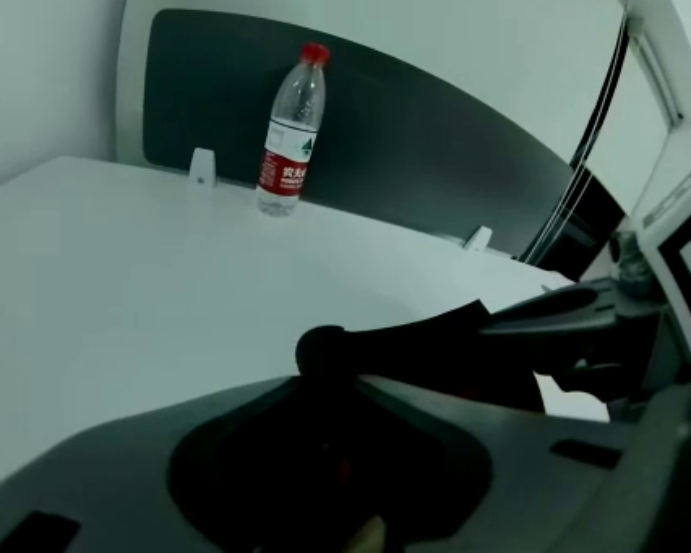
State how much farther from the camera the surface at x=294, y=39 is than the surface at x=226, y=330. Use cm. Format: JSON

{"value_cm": 4.7}

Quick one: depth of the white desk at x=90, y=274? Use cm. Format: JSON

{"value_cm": 15.2}

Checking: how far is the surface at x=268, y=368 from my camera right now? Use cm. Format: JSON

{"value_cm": 17.1}

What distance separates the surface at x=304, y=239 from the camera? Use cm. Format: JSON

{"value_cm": 31.7}

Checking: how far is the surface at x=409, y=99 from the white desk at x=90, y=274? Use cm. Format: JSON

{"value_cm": 44.1}

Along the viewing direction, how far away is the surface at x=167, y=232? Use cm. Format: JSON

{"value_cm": 23.0}

